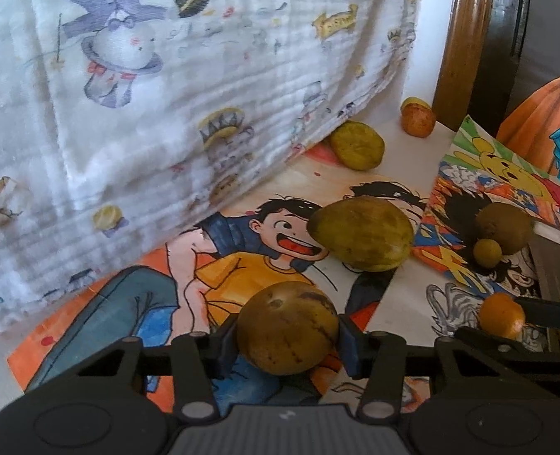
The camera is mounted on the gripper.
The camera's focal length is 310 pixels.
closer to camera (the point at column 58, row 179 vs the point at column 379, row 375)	point at column 379, row 375
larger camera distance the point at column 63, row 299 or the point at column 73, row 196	point at column 63, row 299
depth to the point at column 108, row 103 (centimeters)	11
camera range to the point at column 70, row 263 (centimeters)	12
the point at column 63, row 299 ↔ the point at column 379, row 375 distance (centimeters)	18
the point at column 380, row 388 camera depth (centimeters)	6
